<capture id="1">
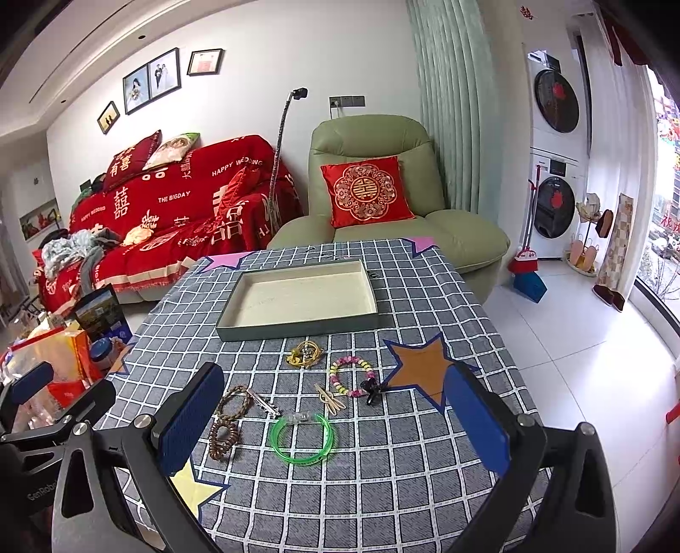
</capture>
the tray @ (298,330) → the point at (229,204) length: 109 cm
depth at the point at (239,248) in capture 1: 116 cm
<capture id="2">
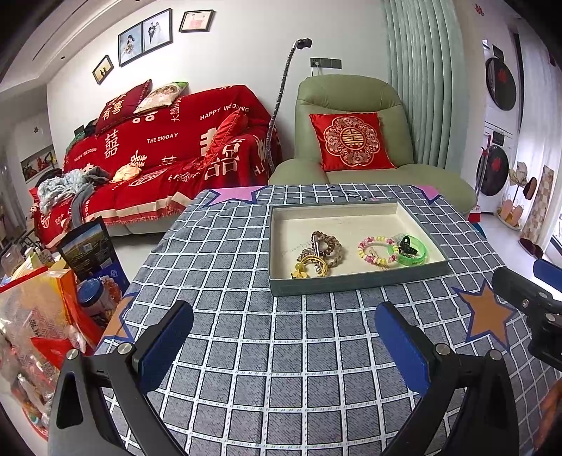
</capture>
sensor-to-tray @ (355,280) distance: 28 cm
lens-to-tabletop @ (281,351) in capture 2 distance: 22 cm
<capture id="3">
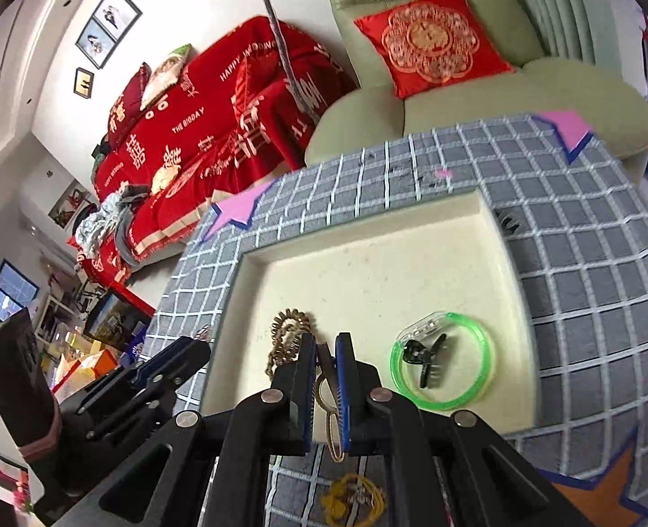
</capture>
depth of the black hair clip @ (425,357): 18 cm
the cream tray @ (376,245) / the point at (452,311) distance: 11 cm
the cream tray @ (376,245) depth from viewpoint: 29 cm
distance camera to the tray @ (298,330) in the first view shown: 44 cm
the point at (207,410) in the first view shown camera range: 9 cm
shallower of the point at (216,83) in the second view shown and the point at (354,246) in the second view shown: The point at (354,246) in the second view shown
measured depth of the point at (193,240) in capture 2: 43 cm
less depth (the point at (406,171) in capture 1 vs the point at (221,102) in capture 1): The point at (406,171) in capture 1
